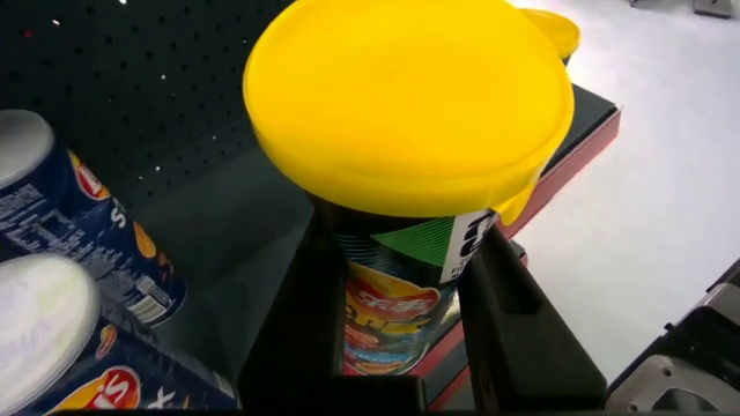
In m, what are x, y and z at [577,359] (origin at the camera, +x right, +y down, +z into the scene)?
(0.037, 0.026, 0.067)

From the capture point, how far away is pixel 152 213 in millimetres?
453

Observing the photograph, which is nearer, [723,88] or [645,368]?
[645,368]

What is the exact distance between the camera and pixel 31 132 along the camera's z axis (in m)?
0.232

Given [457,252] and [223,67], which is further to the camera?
[223,67]

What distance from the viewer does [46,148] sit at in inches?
8.94

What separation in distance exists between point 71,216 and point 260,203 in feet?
0.702

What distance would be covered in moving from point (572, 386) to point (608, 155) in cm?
203.7

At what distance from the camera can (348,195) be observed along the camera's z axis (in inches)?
2.39

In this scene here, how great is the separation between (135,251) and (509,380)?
0.326 meters

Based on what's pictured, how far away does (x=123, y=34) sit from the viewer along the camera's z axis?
34.2 centimetres

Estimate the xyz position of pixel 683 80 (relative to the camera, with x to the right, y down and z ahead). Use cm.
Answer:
(172.8, -74.7, 205.9)

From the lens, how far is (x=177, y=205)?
46.0cm

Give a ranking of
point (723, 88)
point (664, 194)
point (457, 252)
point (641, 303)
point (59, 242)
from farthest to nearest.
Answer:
point (723, 88)
point (664, 194)
point (641, 303)
point (59, 242)
point (457, 252)

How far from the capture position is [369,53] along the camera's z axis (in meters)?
0.068

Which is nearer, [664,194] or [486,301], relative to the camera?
[486,301]

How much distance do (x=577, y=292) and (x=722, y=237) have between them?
0.742m

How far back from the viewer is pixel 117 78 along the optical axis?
35.9 centimetres

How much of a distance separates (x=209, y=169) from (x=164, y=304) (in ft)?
0.651

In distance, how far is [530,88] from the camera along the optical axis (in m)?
0.065

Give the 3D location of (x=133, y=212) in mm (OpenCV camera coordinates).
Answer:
(-279, -5, 450)

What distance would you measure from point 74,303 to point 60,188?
0.128 metres

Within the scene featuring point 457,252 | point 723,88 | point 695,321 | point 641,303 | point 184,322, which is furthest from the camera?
point 723,88
